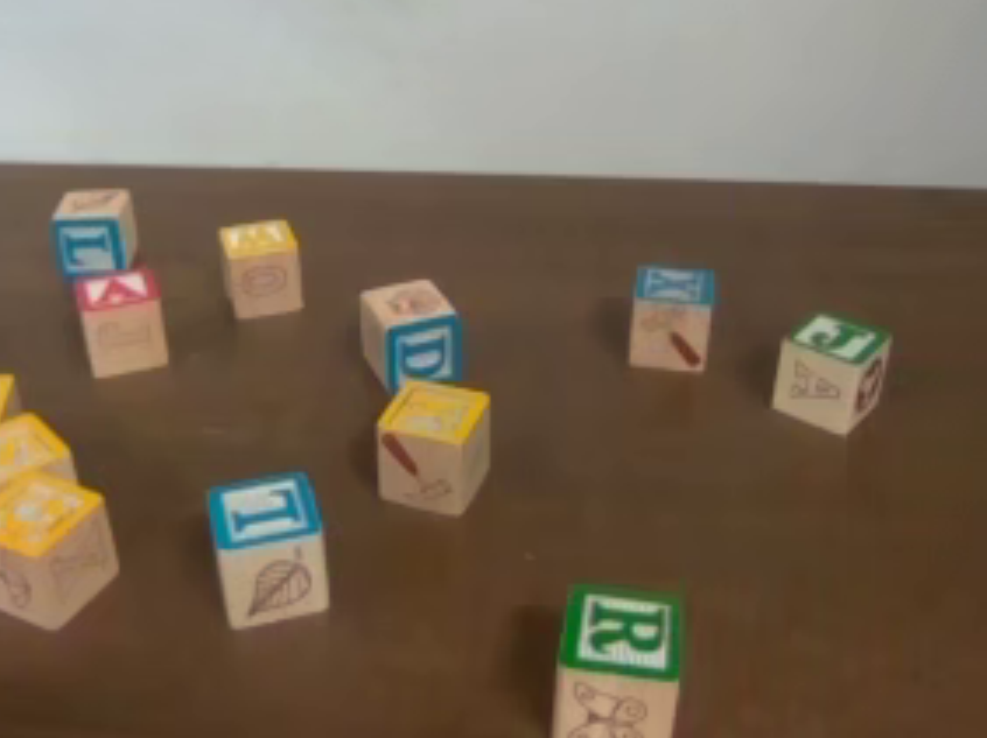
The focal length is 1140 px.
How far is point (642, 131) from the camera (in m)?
0.627
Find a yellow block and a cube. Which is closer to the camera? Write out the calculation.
Yellow block: at (435, 410), depth ≈ 38.1 cm
Cube: at (264, 515), depth ≈ 33.4 cm
Comparison: 33.4 < 38.1
Closer to the camera: cube
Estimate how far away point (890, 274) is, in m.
0.539
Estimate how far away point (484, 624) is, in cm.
34.0
